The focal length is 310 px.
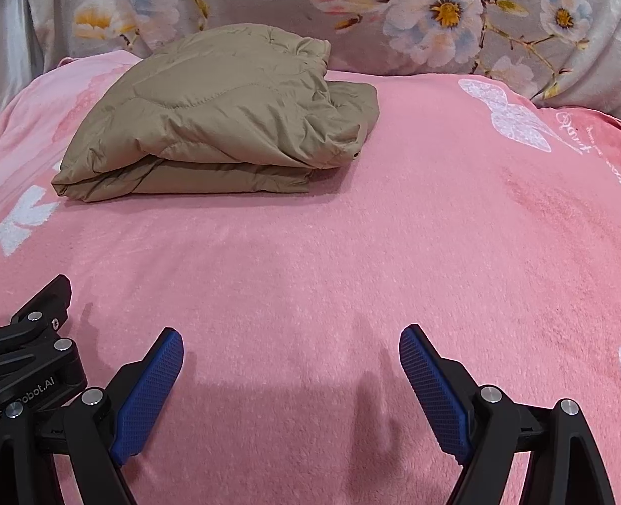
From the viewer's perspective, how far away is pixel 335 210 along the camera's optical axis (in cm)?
22.2

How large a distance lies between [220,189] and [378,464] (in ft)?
0.686

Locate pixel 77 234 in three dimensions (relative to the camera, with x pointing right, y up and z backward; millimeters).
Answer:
(-190, 14, -202)

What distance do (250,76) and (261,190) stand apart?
0.093m

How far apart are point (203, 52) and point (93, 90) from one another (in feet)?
1.127

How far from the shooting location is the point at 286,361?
0.138 meters

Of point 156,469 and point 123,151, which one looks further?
point 123,151

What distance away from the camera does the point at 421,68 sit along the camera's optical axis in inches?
21.51

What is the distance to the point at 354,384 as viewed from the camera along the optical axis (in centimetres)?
13.0

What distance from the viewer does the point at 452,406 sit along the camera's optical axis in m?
0.071

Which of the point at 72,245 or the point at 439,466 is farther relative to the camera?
the point at 72,245

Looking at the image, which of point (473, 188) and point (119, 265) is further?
point (473, 188)

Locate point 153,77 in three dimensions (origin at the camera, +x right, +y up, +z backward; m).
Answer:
(-0.132, 0.150, -0.211)

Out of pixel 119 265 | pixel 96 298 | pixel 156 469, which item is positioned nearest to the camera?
pixel 156 469

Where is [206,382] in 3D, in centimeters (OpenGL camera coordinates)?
(-4.7, -6.0, -12.8)

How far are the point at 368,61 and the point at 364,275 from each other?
21.67 inches

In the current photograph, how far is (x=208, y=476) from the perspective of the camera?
0.317 ft

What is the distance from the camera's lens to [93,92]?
0.398m

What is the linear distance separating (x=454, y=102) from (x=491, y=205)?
29.0 cm

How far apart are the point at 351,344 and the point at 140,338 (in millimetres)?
109

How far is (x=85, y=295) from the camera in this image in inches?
6.29

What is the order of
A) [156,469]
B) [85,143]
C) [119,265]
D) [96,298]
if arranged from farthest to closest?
[85,143] → [119,265] → [96,298] → [156,469]

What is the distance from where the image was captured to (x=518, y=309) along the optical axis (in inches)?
6.13
